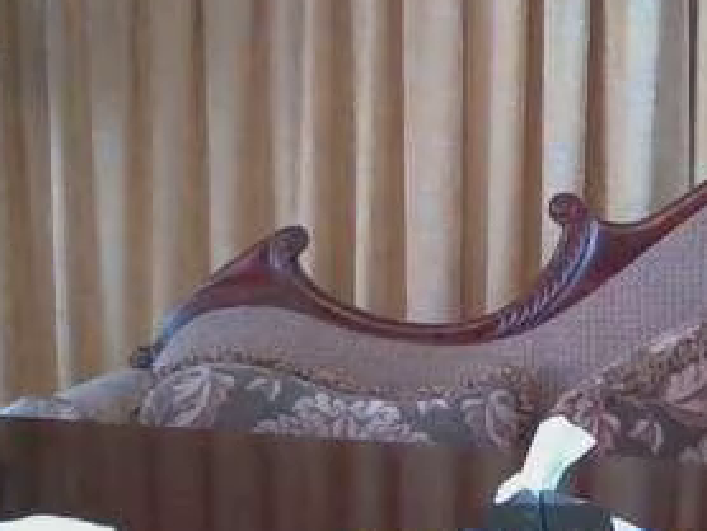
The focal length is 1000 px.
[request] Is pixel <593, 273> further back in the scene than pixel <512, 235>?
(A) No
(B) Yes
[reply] (A)
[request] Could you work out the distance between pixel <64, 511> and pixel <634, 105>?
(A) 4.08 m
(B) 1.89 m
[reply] (B)
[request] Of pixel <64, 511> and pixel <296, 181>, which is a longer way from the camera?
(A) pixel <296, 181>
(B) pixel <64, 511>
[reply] (A)
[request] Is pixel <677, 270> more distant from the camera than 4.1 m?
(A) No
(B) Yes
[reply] (A)
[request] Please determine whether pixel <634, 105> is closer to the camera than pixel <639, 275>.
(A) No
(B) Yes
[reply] (A)
